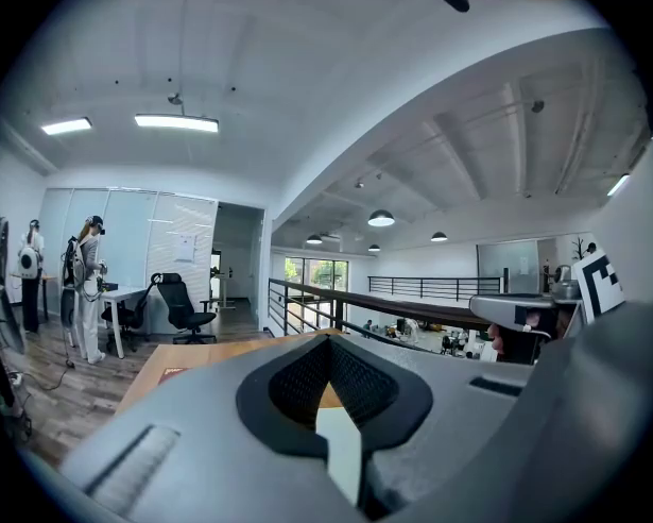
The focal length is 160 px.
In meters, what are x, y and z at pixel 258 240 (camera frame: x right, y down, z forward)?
(-1.358, -0.411, 3.044)

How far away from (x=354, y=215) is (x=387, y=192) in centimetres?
181.4

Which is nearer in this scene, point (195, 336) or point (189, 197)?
point (195, 336)

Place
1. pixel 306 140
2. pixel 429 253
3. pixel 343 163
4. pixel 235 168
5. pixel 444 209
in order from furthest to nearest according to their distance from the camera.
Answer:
pixel 429 253 → pixel 444 209 → pixel 235 168 → pixel 306 140 → pixel 343 163

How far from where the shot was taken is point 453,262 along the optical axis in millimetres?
4720

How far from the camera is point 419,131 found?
1995 millimetres

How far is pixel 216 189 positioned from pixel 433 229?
6.48 meters

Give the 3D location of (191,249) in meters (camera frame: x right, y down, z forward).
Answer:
(-2.164, -0.185, 2.128)

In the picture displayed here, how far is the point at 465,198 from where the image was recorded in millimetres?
3799

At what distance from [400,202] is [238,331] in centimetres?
534.4

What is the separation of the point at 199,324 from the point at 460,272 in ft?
22.45

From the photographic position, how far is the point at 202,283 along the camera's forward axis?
220.0 cm

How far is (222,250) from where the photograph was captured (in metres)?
4.69

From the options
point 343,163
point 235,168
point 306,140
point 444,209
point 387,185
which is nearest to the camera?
point 343,163

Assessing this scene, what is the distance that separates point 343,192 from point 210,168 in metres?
3.14

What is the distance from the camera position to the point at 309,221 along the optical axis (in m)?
6.01

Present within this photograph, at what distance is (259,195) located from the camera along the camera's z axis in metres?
2.72

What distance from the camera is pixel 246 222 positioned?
16.319ft

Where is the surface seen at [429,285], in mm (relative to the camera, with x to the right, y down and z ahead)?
(3864, 917, 5377)

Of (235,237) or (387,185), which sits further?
(235,237)

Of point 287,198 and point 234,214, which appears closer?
point 287,198

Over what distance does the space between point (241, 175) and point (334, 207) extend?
10.302ft

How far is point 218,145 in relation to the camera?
2196mm
